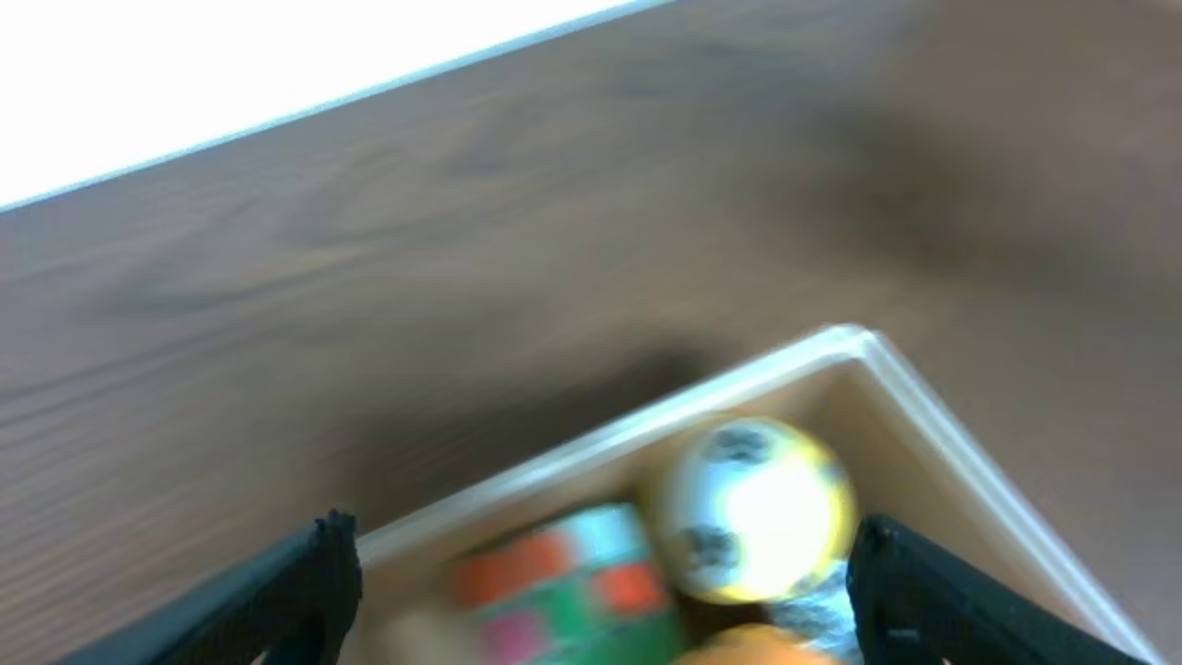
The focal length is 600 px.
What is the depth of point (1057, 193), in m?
0.412
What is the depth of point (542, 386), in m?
0.303
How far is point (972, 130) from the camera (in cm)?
44.7
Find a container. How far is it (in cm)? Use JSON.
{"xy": [835, 381], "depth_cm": 21.7}
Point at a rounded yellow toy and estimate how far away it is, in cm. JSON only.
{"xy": [748, 495], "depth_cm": 18.6}
